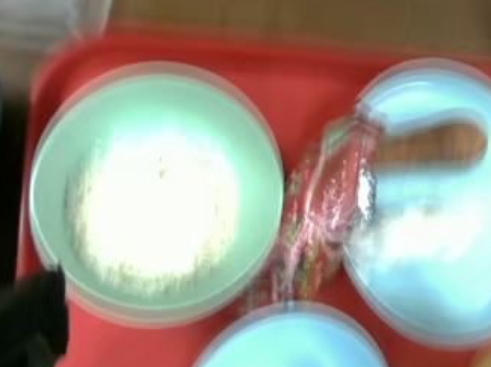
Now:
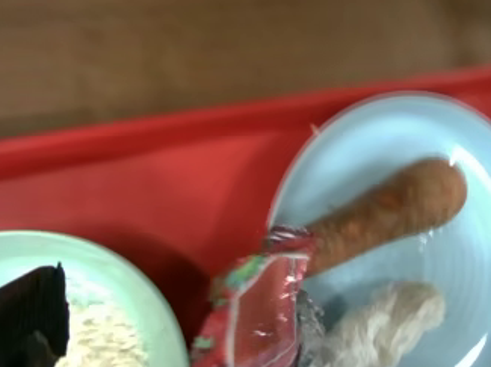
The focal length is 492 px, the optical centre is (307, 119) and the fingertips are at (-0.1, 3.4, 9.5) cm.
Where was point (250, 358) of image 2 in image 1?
[323, 200]
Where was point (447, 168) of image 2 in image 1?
[475, 130]
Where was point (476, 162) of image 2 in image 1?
out of view
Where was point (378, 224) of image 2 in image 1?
[420, 148]
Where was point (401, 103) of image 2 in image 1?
[446, 77]
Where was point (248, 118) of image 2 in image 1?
[329, 64]
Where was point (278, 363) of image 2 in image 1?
[341, 209]
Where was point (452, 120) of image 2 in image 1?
[483, 100]
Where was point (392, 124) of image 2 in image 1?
[436, 91]
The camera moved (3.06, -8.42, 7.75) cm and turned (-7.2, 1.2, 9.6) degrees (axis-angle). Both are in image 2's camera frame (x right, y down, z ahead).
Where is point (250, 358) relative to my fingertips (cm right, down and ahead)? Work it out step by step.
Match in image 1: (323, 200)
Lens distortion: small
Corrected for the turn = (323, 200) rotated by (7.2, -1.2, -9.6) degrees = (321, 135)
Shift in y = 135 - 358 = -223 px
Pixels from centre = 135 - 119 = 16 px
Depth = (focal length × move down - pixels from centre × move ahead) / shift = (492 × (-8.42) - 16 × 7.75) / (-223) = (-4142.64 - 124) / (-223) = -4266.64 / (-223) = 19.1 cm
Right of the camera = (x - centre x) × depth / focal length = (250 - 307) × 19.1 / 492 = -2.2 cm
Down from the camera = (y - centre y) × depth / focal length = (358 - 119) × 19.1 / 492 = 9.3 cm
From the fingertips = (right, down, depth) - fingertips = (-2.2, 9.3, 19.1) - (-0.1, 3.4, 9.5) = (-2.1, 5.9, 9.6) cm
Between the fingers? no
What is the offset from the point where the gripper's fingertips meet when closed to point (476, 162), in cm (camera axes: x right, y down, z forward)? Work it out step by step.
Match in image 1: out of view, so can't triangulate
Estimated depth ≈ 29.8 cm
Right of the camera = (x - centre x) × depth / focal length = (476 - 307) × 29.8 / 492 = 10.2 cm
Down from the camera = (y - centre y) × depth / focal length = (162 - 119) × 29.8 / 492 = 2.6 cm
From the fingertips = (right, down, depth) - fingertips = (10.2, 2.6, 29.8) - (-0.1, 3.4, 9.5) = (10.3, -0.8, 20.3) cm
Between the fingers? no
